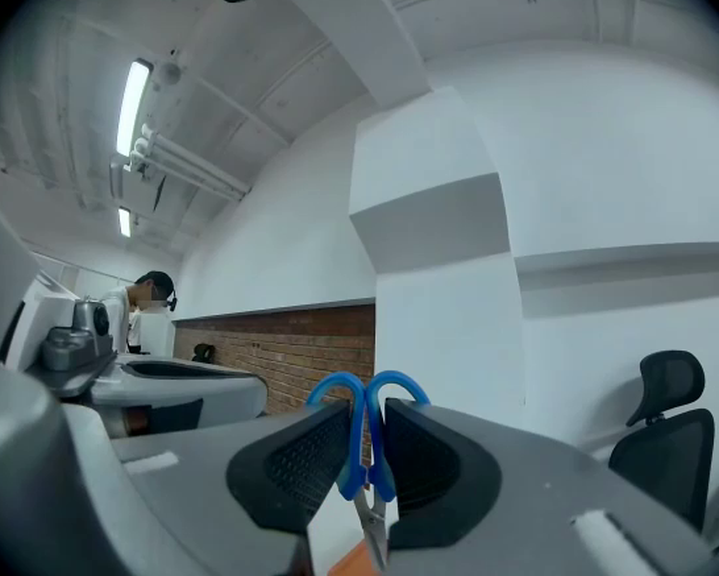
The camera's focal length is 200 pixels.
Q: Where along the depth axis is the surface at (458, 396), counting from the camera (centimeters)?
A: 41.4 centimeters.
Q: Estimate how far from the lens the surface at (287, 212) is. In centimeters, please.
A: 123.4 centimeters.
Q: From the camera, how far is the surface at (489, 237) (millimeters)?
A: 446 millimeters.
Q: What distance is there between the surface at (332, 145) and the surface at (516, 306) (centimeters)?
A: 140.5 centimeters.
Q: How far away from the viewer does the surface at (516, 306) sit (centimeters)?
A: 39.7 centimeters.
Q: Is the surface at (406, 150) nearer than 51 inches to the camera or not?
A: Yes.
